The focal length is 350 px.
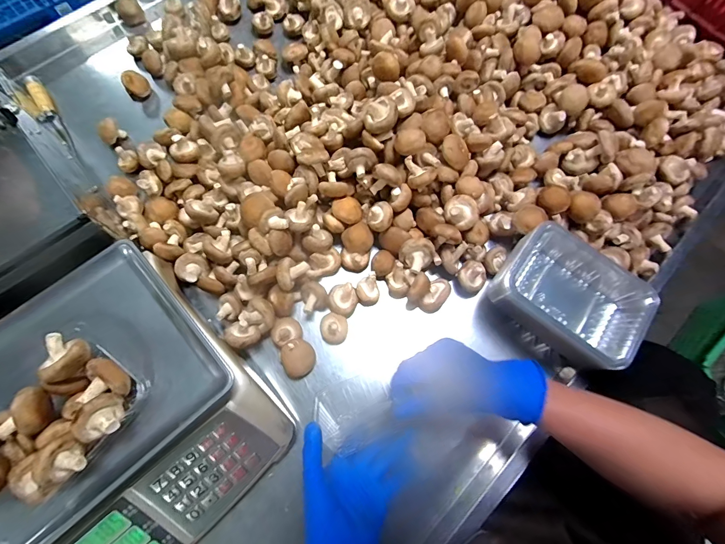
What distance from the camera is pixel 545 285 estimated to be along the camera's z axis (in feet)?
1.686

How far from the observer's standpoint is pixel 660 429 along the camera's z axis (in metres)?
0.327

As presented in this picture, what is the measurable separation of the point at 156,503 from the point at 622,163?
0.860 metres

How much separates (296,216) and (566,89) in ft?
1.801

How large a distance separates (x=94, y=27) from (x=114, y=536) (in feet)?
3.275

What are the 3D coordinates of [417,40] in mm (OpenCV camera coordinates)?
(109, -455, 679)

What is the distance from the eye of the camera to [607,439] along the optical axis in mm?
332

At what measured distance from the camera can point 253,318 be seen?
0.493 metres

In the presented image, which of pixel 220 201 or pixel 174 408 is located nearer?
pixel 174 408

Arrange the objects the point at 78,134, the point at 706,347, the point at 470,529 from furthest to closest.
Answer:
the point at 706,347 > the point at 78,134 > the point at 470,529

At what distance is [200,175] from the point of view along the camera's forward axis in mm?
580

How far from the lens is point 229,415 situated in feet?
1.391

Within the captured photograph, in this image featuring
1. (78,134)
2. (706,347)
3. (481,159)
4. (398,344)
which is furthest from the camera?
(706,347)

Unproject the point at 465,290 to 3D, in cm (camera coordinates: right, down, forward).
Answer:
(16.3, 2.9, 54.4)

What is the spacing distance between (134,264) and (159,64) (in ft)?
1.604

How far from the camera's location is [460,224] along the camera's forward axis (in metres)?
0.522

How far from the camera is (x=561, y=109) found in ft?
2.135

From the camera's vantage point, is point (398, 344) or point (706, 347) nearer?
point (398, 344)

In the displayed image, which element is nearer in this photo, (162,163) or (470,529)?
(470,529)

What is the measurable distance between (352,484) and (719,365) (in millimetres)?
1469

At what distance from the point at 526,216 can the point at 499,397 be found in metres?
0.299

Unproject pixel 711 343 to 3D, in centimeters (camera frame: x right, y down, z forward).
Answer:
(132.0, 27.1, 130.5)

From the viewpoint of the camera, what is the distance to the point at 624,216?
0.582 meters
